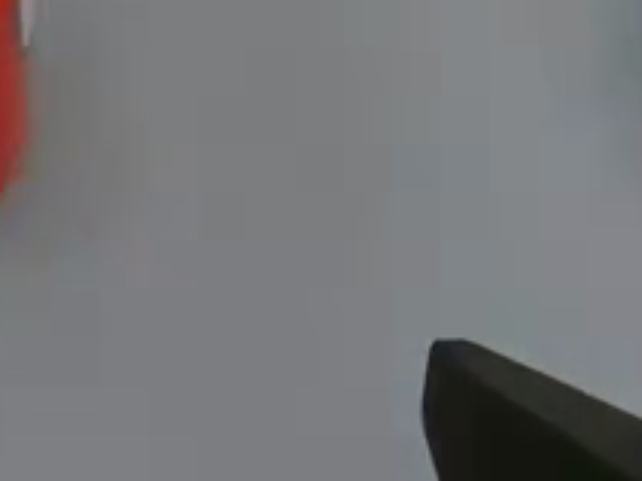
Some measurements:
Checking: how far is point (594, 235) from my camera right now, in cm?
33.4 cm.
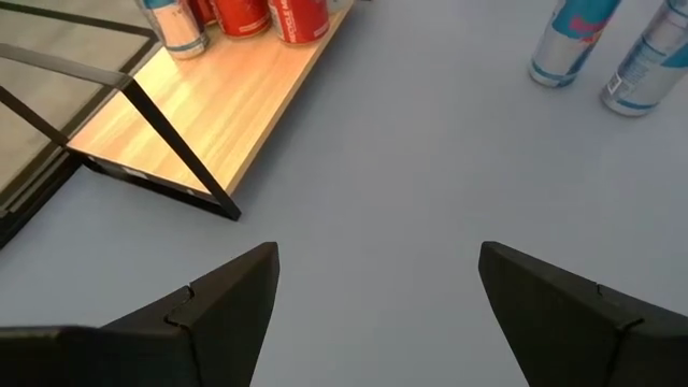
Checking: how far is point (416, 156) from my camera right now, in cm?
36.5 cm.
